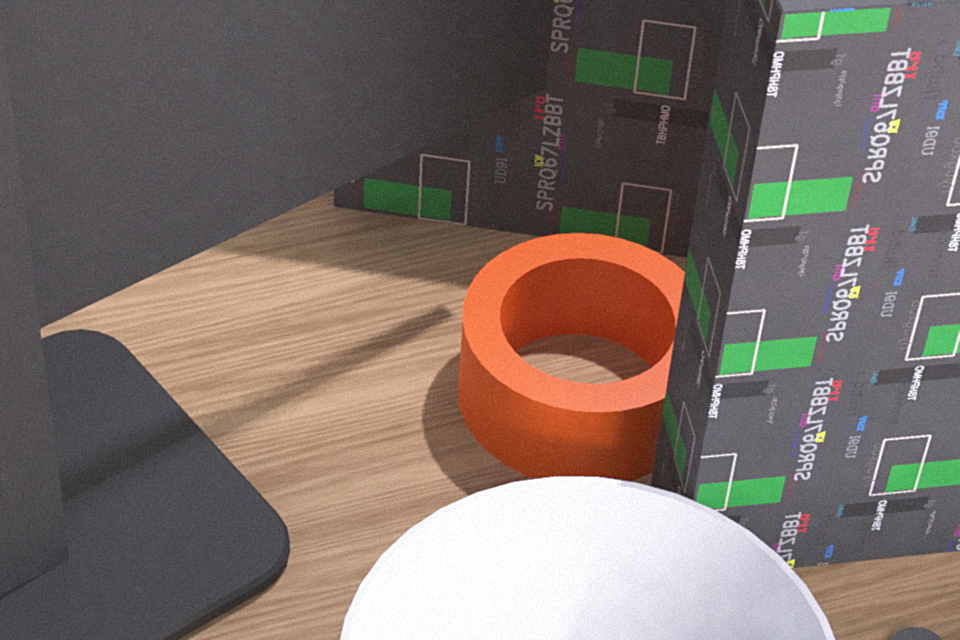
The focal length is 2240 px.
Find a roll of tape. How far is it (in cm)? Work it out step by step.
Position in the image: (560, 303)
Edge pixels: (461, 339), (668, 372)
Size in the image = √((668 - 461)² + (372 - 339)²) = 210 px
True size ≈ 8.8 cm
Depth = focal length × true size / size in the image = 2240 × 8.8 / 210 = 93.9 cm
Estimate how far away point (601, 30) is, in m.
0.978
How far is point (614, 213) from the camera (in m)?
1.051
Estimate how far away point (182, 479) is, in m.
0.940
